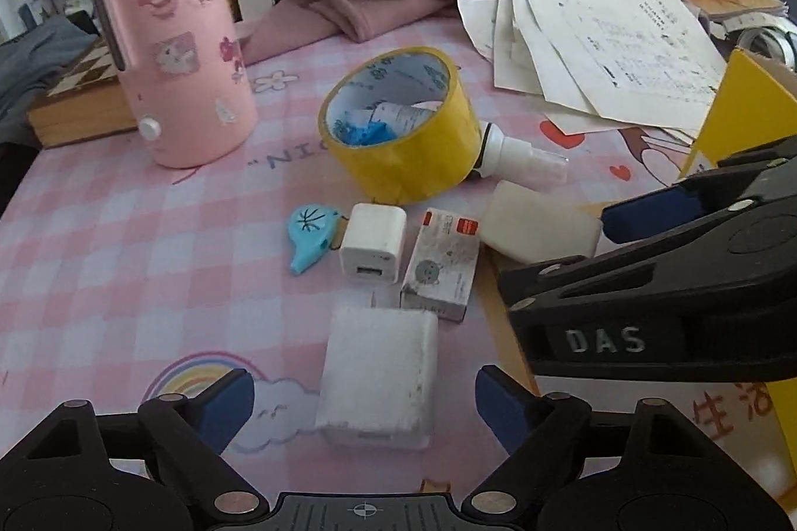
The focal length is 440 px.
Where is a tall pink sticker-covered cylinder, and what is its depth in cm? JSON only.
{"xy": [177, 40], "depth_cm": 21.1}
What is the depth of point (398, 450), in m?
0.166
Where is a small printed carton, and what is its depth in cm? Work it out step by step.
Position in the image: (442, 262)
Opposite edges: (411, 255), (475, 274)
Span in the image = √((475 − 411)² + (274 − 255)²) = 67 px
Physical span ≈ 3.1 cm
Depth = focal length × physical span ÷ span in the image = 440 × 3.1 ÷ 67 = 20.4 cm
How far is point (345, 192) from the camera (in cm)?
25.7
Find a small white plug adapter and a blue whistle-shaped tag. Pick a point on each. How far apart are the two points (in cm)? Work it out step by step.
Small white plug adapter: pixel (372, 242), depth ≈ 20.1 cm
Blue whistle-shaped tag: pixel (309, 230), depth ≈ 22.5 cm
Difference in the image plane ≈ 3.3 cm
Depth difference = 22.5 − 20.1 = 2.4 cm
Straight-line distance = √(difference in the image plane² + depth difference²) = √(3.3² + 2.4²) = 4.1 cm
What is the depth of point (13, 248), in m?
0.253
